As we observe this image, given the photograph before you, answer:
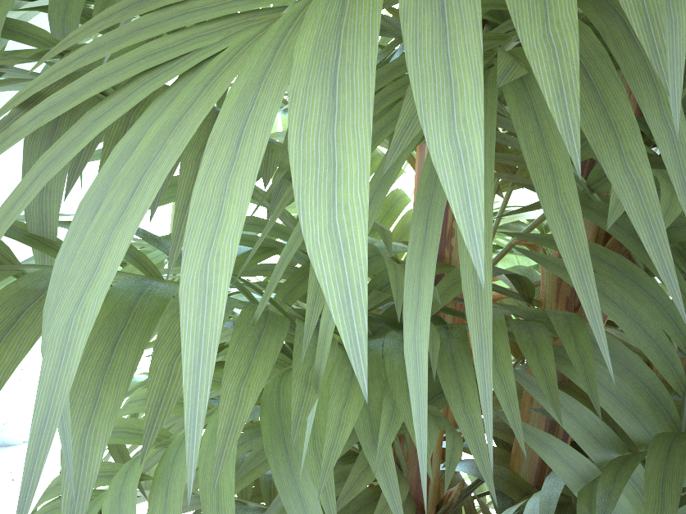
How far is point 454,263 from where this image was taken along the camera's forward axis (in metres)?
0.38

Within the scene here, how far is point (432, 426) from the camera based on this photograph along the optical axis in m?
0.28

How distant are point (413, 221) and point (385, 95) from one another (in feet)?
0.19

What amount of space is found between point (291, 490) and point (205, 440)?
0.11 feet

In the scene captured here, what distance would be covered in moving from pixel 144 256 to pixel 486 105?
0.13m

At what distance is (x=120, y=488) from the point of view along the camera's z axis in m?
0.25

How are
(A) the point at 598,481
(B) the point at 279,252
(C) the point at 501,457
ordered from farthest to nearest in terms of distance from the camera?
(C) the point at 501,457, (B) the point at 279,252, (A) the point at 598,481

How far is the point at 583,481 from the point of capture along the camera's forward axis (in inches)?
11.6

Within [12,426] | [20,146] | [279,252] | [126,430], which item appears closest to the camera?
[126,430]

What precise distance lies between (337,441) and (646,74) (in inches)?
5.7

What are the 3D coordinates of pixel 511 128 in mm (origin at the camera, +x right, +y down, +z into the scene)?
(81, -61, 346)

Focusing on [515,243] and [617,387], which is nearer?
[617,387]

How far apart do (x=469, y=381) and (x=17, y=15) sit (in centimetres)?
23

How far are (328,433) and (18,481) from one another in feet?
6.46

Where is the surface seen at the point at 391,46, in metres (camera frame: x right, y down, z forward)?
(0.02, -0.08, 0.27)

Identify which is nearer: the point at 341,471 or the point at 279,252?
the point at 279,252

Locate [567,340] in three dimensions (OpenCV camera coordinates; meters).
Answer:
(0.09, 0.03, 0.29)

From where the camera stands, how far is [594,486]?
0.29 meters

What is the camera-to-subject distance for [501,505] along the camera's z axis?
1.30 ft

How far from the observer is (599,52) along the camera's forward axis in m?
0.20

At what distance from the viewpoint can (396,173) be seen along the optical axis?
22 cm

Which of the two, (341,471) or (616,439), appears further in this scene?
(341,471)

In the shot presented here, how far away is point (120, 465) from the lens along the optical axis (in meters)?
0.28
